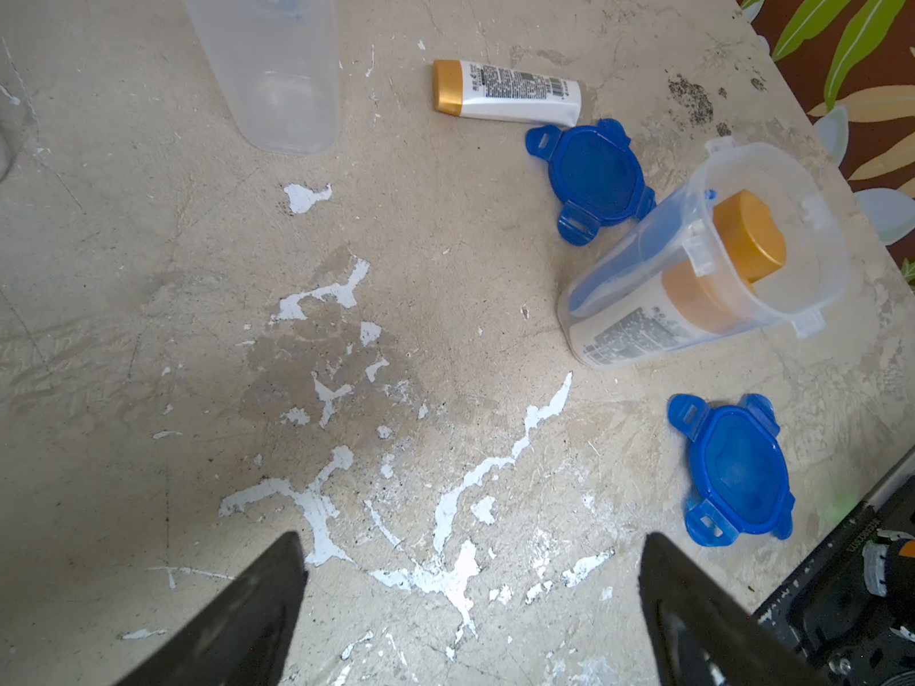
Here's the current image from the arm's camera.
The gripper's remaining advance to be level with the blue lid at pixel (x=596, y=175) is 28.4 cm.
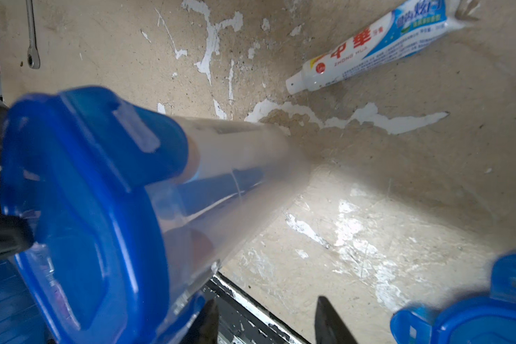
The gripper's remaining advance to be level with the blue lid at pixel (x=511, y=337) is 1.9 cm.
